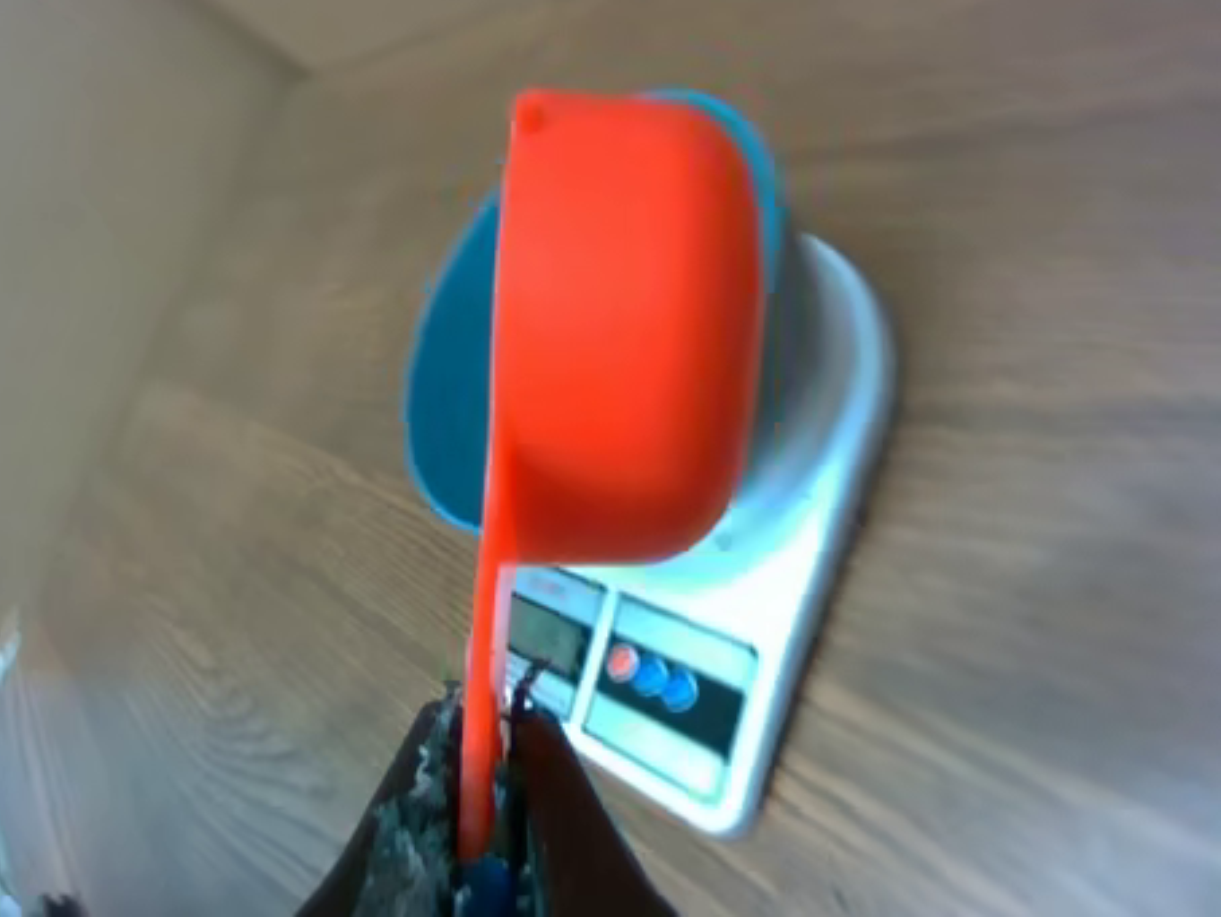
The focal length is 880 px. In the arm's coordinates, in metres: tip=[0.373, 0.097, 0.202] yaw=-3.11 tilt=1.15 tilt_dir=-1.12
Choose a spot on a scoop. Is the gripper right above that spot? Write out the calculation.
Scoop: pixel (627, 289)
Where the gripper would land: (1049, 882)
Error right in the image ≈ 0.030 m, after correcting for the viewing angle (in raw pixels, the point is left of the landing spot)
Error up in the image ≈ 0.038 m
Image right, in the arm's axes = (cos(yaw), sin(yaw)) = (cos(-3.11), sin(-3.11)) = (-1.000, -0.032)
Image up, in the arm's axes = (-sin(yaw), cos(yaw)) = (0.032, -1.000)
Move = error right · image right + error up · image up = 0.030 · (-1.000, -0.032) + 0.038 · (0.032, -1.000) = (-0.029, -0.039) m
Goal = tip + move = (0.373, 0.097) + (-0.029, -0.039) = (0.344, 0.058) m
Length of the move = √((-0.029)² + (-0.039)²) = 0.049 m
Lined up (within 0.02 m)? 0.049 ≥ 0.02, so no
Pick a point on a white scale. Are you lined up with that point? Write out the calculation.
White scale: pixel (673, 638)
Where the gripper would land: (1049, 882)
Error right in the image ≈ -0.096 m
Error up in the image ≈ 0.083 m
Image right, in the arm's axes = (cos(yaw), sin(yaw)) = (cos(-3.11), sin(-3.11)) = (-1.000, -0.032)
Image up, in the arm's axes = (-sin(yaw), cos(yaw)) = (0.032, -1.000)
Move = error right · image right + error up · image up = -0.096 · (-1.000, -0.032) + 0.083 · (0.032, -1.000) = (0.099, -0.080) m
Goal = tip + move = (0.373, 0.097) + (0.099, -0.080) = (0.472, 0.017) m
Length of the move = √(0.099² + (-0.080)²) = 0.127 m
Lined up (within 0.02 m)? 0.127 ≥ 0.02, so no
